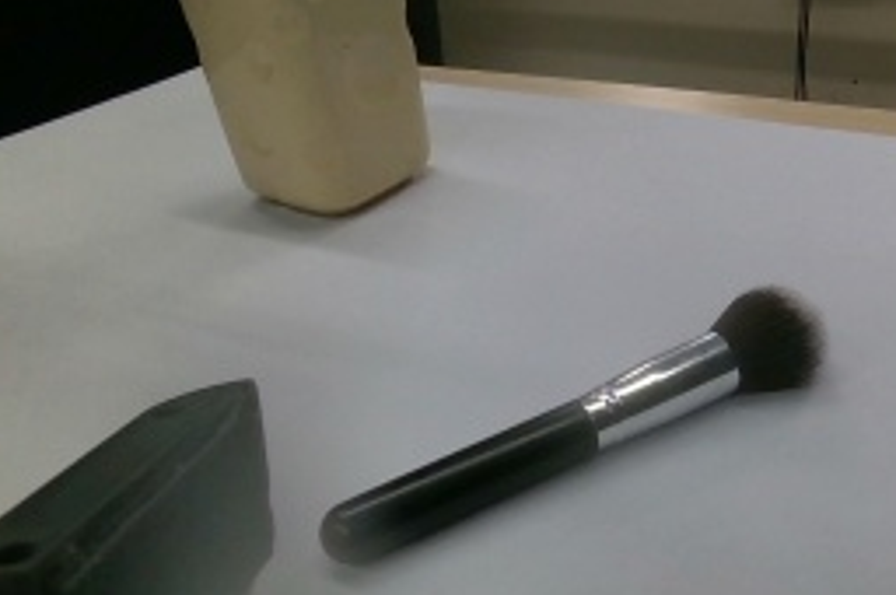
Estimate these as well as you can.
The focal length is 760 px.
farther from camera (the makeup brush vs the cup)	The cup.
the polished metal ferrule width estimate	1.8 cm.
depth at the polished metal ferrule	23.1 cm.
